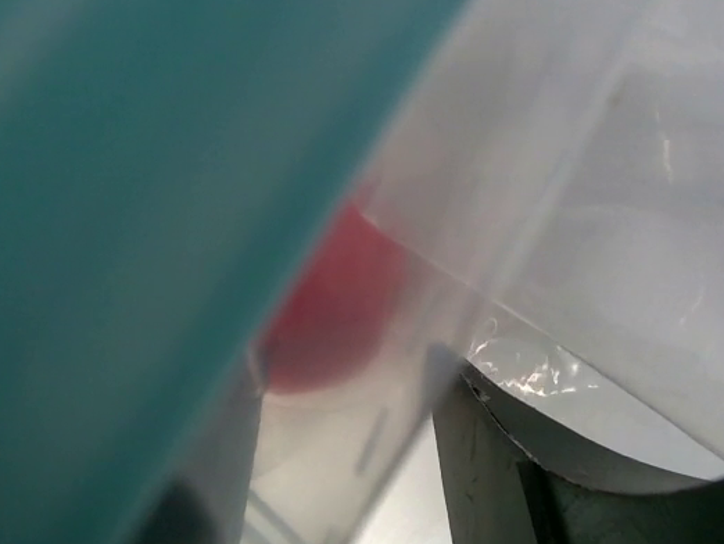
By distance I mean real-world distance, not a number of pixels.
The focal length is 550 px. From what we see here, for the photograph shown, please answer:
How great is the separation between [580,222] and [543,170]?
0.025m

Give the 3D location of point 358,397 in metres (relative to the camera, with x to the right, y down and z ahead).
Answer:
(-0.001, 0.051, 0.220)

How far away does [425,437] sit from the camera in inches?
8.23

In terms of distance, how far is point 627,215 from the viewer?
168mm

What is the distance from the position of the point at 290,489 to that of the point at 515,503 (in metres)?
0.181

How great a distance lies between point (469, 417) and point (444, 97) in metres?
0.131

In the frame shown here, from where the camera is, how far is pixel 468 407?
106 millimetres

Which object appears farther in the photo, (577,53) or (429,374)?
(429,374)

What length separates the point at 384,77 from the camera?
0.204 m

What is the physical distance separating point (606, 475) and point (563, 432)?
22 millimetres

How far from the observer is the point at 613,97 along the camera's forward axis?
16.8 centimetres

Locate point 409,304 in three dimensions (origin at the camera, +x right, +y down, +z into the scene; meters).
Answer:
(0.018, 0.013, 0.210)

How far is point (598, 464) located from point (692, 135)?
125mm

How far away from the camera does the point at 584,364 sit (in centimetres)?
17.7

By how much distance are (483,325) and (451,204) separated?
0.046 meters

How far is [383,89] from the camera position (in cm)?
20.5

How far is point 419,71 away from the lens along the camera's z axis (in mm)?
201

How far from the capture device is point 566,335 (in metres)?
0.179

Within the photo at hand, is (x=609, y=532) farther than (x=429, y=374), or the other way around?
(x=429, y=374)

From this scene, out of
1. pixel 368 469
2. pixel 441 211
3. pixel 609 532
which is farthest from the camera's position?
pixel 368 469

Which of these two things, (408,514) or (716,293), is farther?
(408,514)

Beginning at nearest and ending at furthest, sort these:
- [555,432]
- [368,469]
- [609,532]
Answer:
[609,532] < [555,432] < [368,469]

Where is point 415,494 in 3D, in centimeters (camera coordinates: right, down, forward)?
(2.1, 8.7, 21.2)
